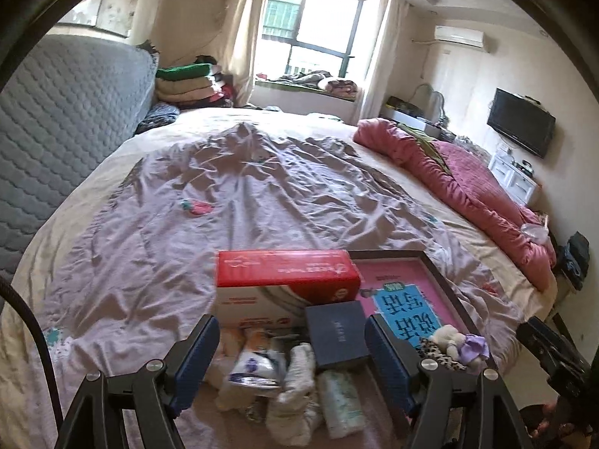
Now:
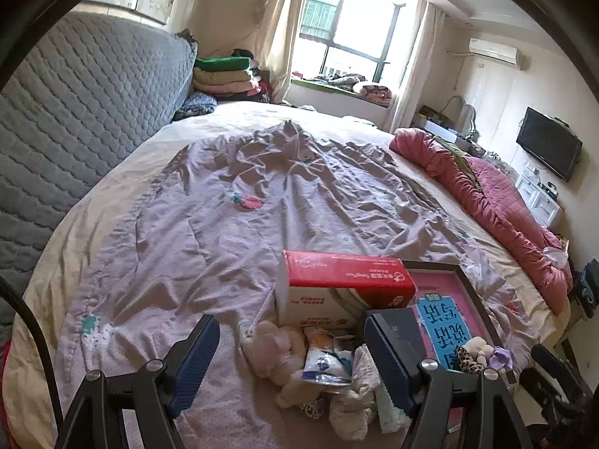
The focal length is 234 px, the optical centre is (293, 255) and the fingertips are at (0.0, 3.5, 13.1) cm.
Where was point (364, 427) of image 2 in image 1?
[304, 432]
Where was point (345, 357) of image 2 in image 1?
[275, 357]
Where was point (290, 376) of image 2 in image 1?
[223, 378]
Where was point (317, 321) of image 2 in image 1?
[257, 322]
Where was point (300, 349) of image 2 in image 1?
[234, 351]
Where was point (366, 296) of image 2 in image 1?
[302, 292]
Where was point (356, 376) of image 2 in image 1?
[283, 378]
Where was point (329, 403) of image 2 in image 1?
[266, 407]
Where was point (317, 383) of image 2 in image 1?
[244, 386]
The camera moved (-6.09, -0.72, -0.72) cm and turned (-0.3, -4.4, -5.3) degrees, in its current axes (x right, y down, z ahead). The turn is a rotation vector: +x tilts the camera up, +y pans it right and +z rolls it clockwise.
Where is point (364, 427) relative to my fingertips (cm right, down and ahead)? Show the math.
In image 1: (304, 432)
Lens distortion: too large to triangulate
Depth ≈ 17.6 cm
Right of the camera ≈ 6.9 cm
Down from the camera ≈ 16.9 cm
From the fingertips = (right, down, depth) − fingertips = (6.9, 16.9, 17.6) − (0.0, 3.5, 13.1) = (6.9, 13.4, 4.5) cm
Between the fingers? no
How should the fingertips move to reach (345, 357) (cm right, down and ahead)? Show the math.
In image 1: (275, 357)
Lens distortion: too large to triangulate
Depth ≈ 21.2 cm
Right of the camera ≈ 5.1 cm
Down from the camera ≈ 10.0 cm
From the fingertips = (right, down, depth) − fingertips = (5.1, 10.0, 21.2) − (0.0, 3.5, 13.1) = (5.1, 6.5, 8.1) cm
Between the fingers? no
